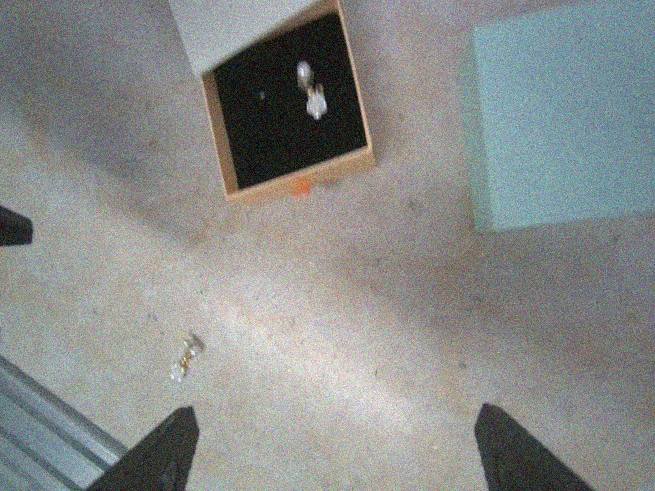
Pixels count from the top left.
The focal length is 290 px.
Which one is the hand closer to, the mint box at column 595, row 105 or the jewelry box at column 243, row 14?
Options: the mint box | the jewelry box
the mint box
